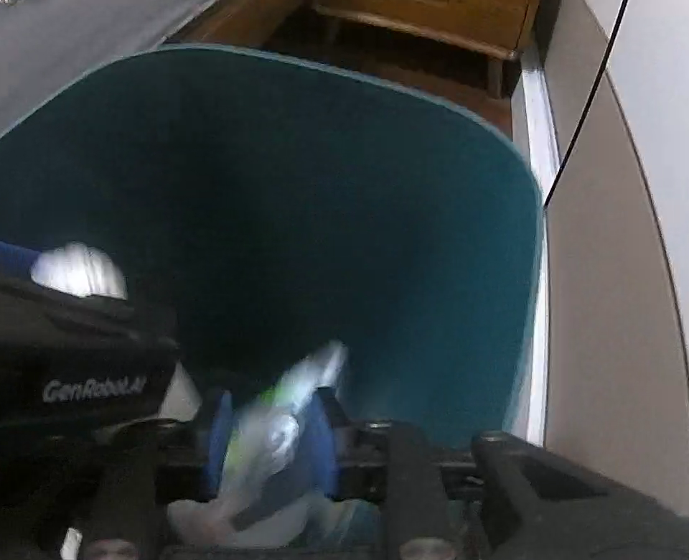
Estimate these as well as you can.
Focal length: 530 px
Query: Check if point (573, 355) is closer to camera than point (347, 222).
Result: no
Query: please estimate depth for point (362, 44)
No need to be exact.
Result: It's roughly 122 centimetres from the lens.
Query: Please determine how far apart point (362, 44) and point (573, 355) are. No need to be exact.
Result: Just about 98 centimetres.
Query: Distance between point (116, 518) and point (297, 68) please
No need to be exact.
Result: That's roughly 24 centimetres.
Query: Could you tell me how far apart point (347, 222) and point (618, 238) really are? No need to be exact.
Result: ~30 centimetres
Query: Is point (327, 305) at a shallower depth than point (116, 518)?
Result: no
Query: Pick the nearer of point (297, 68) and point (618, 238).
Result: The nearer one is point (297, 68).
